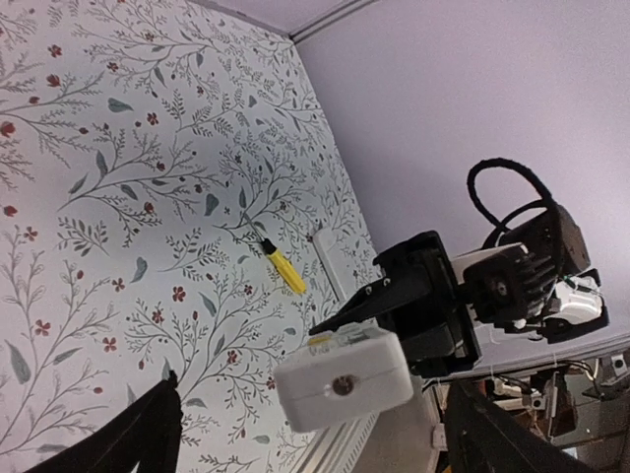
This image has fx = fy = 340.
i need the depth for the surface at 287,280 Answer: Approximately 18.6 inches
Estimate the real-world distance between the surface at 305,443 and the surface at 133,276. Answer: Approximately 12.8 inches
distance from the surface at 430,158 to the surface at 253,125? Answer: Approximately 16.9 inches
